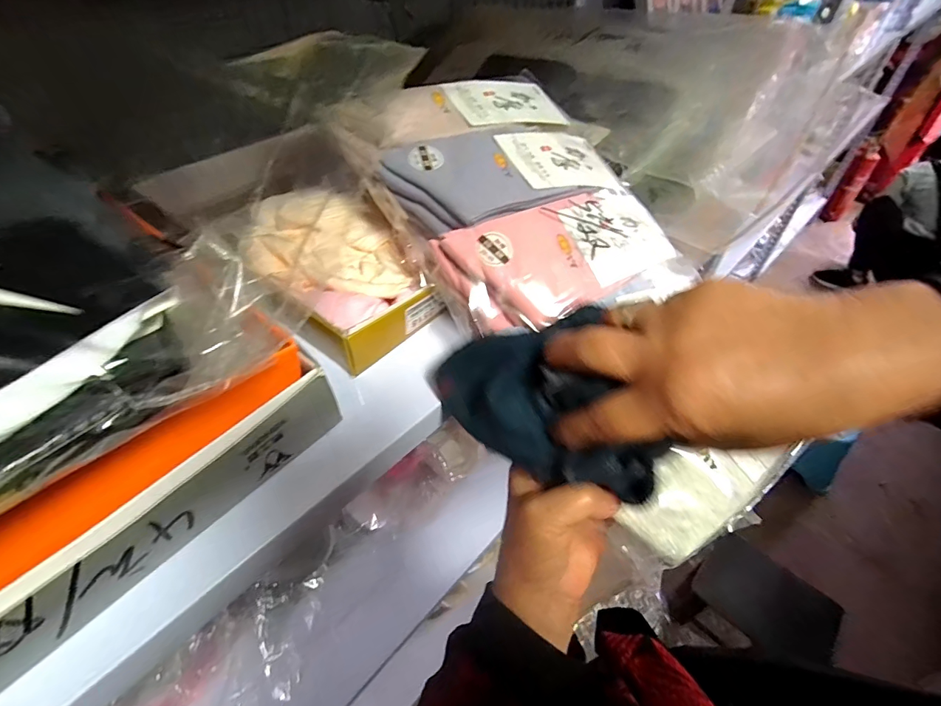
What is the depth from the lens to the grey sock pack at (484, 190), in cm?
33.2
